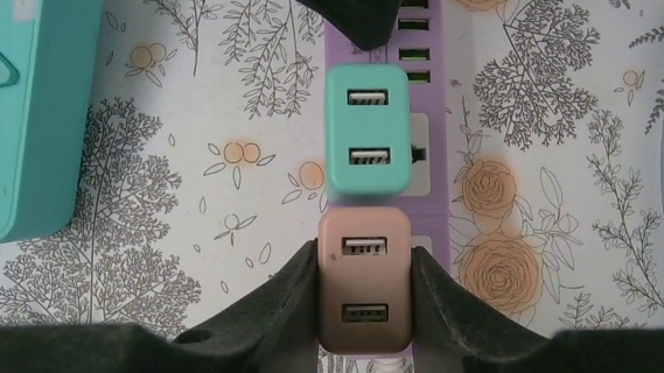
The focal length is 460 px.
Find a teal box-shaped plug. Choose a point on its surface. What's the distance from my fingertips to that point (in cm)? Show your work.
Where the fingertips would meet: at (366, 255), depth: about 14.9 cm
Teal box-shaped plug: at (368, 121), depth: about 13.7 cm
Forward = object depth - fingertip depth = 13.7 - 14.9 = -1.2 cm
Right of the fingertips: about 0.1 cm
Down from the fingertips: about -4.1 cm
Distance = sqrt(forward^2 + right^2 + down^2) = sqrt((-1.2)^2 + 0.1^2 + (-4.1)^2) = 4.3 cm
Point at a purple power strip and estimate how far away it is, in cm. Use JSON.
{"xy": [425, 209], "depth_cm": 18.4}
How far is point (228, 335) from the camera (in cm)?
7.6
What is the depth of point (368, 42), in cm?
17.4
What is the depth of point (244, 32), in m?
0.214
